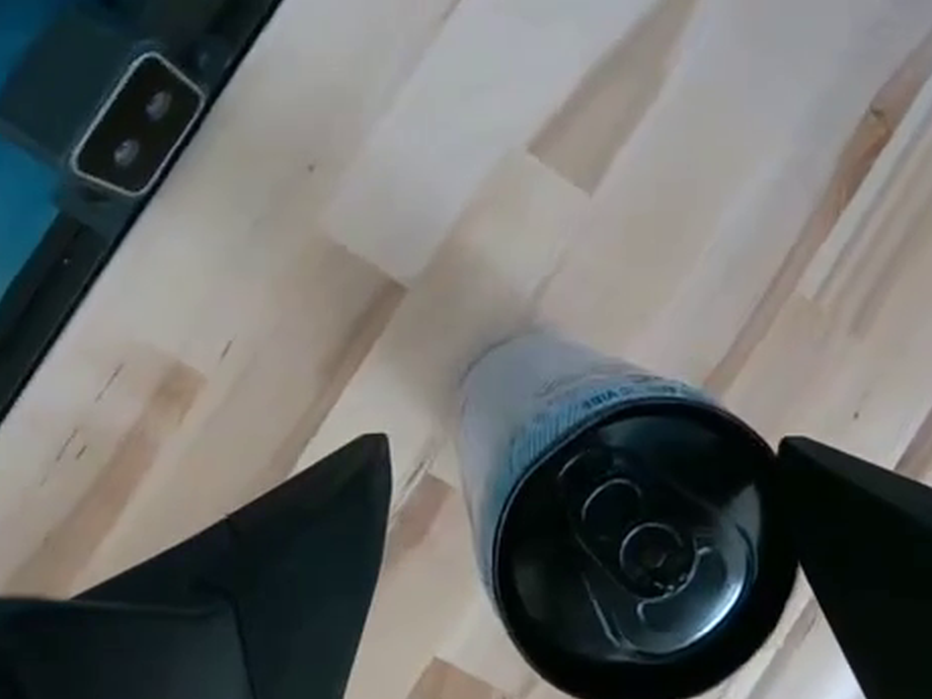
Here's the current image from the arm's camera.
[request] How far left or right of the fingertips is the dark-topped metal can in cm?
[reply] 0.5 cm to the right
